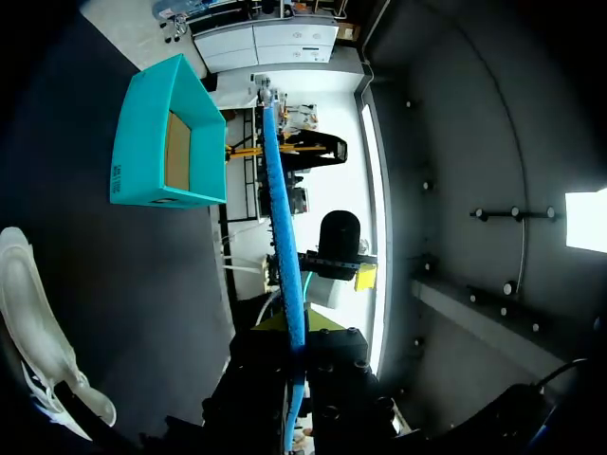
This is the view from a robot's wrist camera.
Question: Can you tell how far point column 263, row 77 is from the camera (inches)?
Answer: 95.5 in.

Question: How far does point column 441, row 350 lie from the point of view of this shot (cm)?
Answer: 224.0 cm.

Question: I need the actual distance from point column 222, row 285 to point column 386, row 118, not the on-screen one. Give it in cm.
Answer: 343.7 cm.

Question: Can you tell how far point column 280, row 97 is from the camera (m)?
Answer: 2.864 m.

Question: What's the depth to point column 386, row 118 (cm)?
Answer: 280.3 cm.

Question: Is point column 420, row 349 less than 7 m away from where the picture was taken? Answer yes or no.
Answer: Yes.

